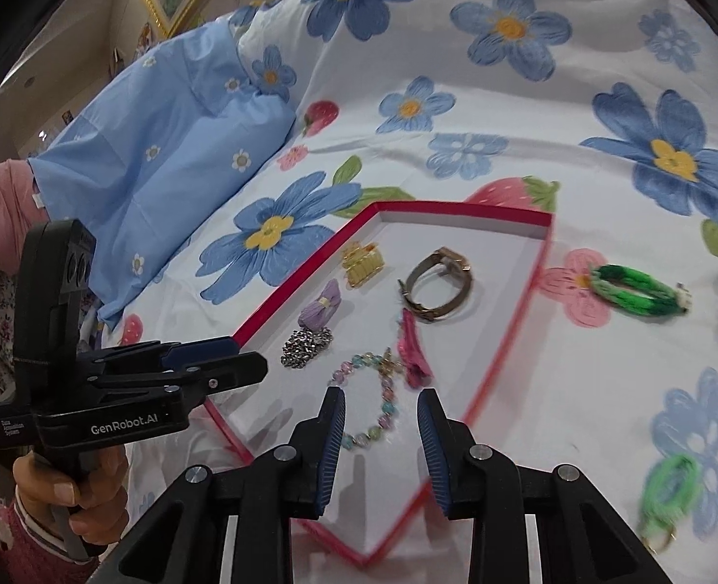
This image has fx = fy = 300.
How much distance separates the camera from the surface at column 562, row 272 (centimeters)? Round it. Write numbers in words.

Twenty centimetres

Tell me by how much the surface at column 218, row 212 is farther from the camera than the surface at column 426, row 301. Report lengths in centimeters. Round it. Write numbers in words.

Thirty-four centimetres

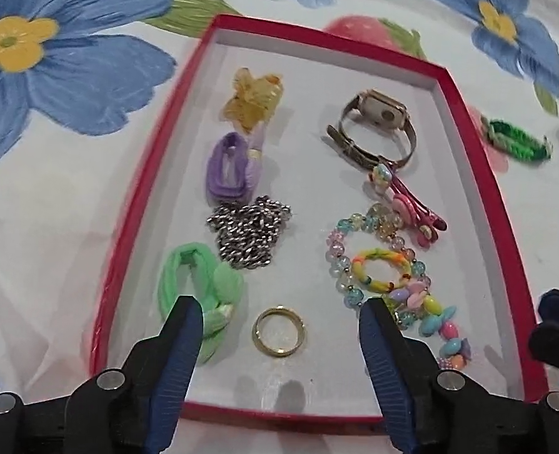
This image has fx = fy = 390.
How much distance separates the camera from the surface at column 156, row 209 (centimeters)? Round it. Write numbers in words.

Nineteen centimetres

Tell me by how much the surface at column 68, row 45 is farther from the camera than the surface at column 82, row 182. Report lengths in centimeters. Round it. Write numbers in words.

Five centimetres

